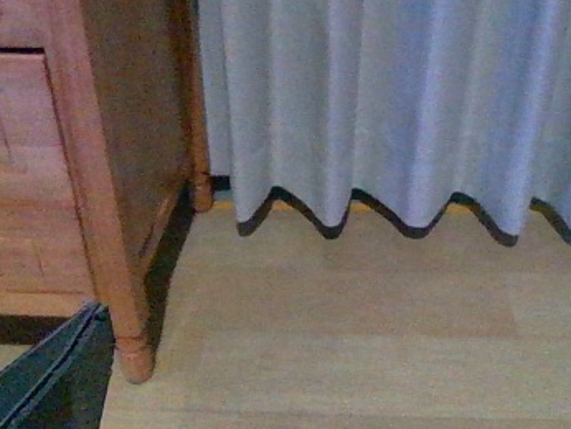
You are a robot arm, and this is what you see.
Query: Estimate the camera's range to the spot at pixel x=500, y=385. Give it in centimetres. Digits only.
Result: 77.7
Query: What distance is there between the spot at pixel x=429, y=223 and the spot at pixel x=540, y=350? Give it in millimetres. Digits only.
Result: 293
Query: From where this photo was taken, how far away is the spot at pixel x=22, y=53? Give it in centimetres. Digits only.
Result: 54.1
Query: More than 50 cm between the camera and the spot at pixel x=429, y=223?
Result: yes
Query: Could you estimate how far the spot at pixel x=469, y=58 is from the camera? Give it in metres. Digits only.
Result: 0.848
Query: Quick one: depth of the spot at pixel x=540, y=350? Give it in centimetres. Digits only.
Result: 82.2
